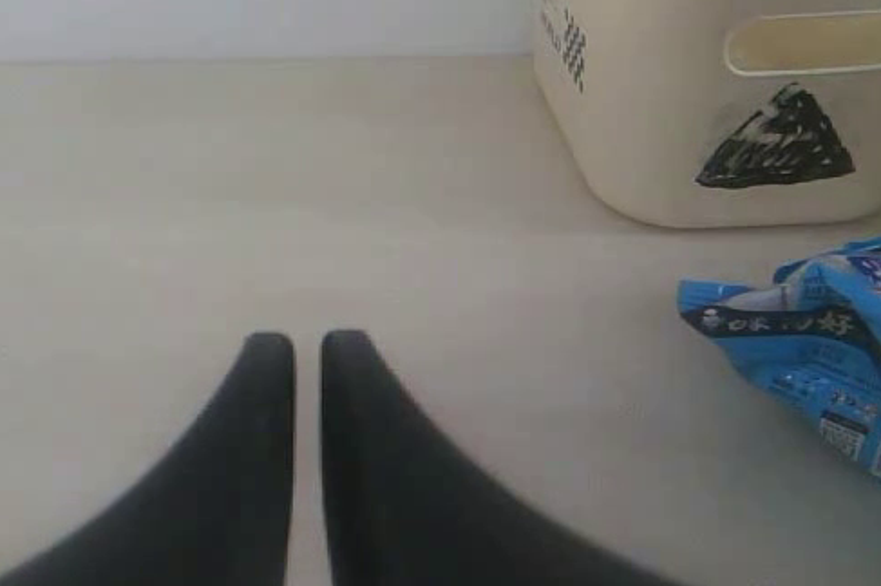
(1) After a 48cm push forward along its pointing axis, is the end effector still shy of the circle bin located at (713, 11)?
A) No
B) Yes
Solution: A
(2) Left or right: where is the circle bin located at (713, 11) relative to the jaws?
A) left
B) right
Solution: B
